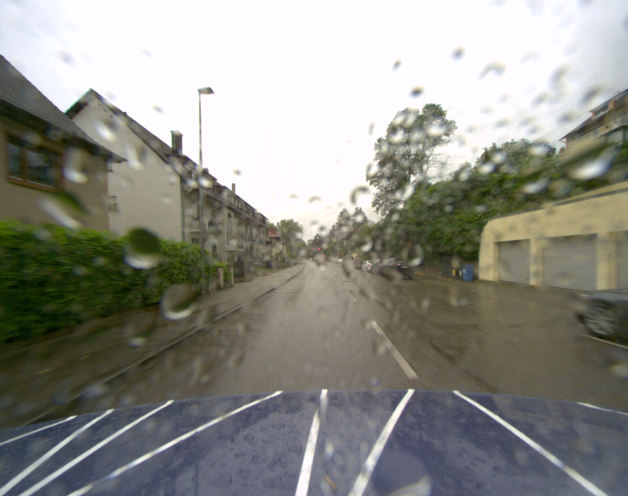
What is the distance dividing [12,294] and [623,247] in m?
16.4

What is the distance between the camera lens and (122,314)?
7.12m

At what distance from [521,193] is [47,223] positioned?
22814 millimetres

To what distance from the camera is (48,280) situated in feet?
16.1

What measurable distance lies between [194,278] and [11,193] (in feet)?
19.4

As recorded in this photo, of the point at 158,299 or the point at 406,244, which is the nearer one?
the point at 158,299

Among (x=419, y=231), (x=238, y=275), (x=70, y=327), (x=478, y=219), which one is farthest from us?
(x=419, y=231)

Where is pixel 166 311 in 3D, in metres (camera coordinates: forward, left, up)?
(8.34, 4.68, -2.06)

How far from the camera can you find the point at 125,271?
665 cm

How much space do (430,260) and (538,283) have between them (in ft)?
35.5

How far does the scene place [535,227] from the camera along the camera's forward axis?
38.8 ft

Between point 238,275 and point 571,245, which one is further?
point 238,275

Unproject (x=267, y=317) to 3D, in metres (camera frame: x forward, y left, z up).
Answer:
(7.50, 1.35, -2.05)

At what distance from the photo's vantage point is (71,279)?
533cm

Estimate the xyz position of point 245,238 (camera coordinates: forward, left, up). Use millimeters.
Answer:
(30604, 7894, 979)

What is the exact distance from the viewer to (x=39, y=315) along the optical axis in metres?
4.80

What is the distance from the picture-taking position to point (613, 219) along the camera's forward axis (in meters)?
8.60

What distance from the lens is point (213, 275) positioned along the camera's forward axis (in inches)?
522

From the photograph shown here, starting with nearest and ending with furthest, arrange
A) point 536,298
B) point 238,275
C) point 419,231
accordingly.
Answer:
point 536,298, point 238,275, point 419,231

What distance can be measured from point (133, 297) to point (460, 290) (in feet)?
44.8

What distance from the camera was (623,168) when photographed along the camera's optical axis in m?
14.4

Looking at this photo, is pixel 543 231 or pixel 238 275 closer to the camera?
pixel 543 231

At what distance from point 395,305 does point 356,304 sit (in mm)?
1336
